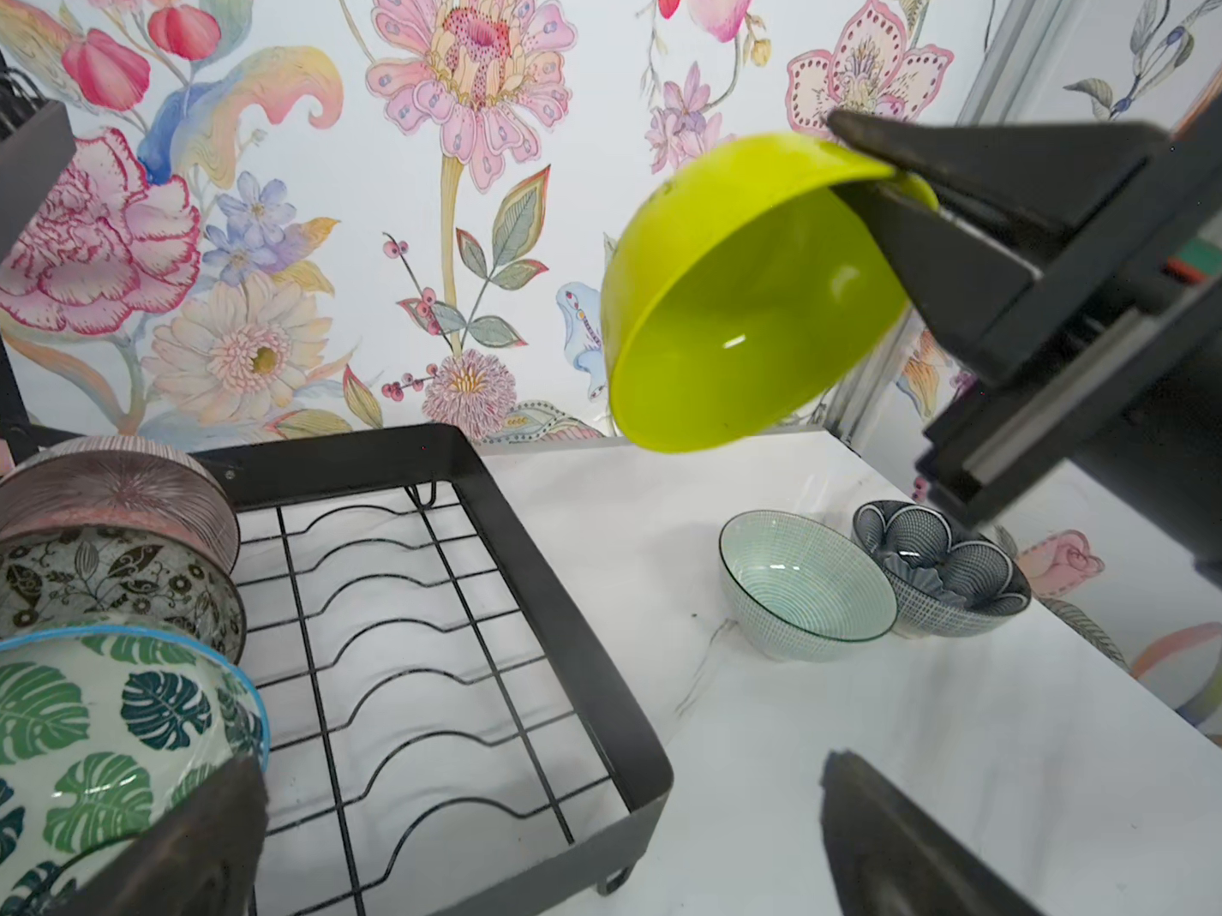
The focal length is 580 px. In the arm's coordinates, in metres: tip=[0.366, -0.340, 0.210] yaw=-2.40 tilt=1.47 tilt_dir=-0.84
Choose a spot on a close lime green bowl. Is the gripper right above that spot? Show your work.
Close lime green bowl: pixel (755, 293)
Spot straight below the gripper: below the image
Error right in the image ≈ 0.078 m
Error up in the image ≈ 0.167 m
Image right, in the arm's axes = (cos(yaw), sin(yaw)) = (cos(-2.40), sin(-2.40)) = (-0.737, -0.675)
Image up, in the arm's axes = (-sin(yaw), cos(yaw)) = (0.675, -0.737)
Move = error right × image right + error up × image up = 0.078 × (-0.737, -0.675) + 0.167 × (0.675, -0.737) = (0.055, -0.176) m
Target = tip + move = (0.366, -0.340) + (0.055, -0.176) = (0.421, -0.516) m
Distance to move = √(0.055² + (-0.176)²) = 0.184 m
Lined up (within 0.02 m)? 0.184 ≥ 0.02, so no
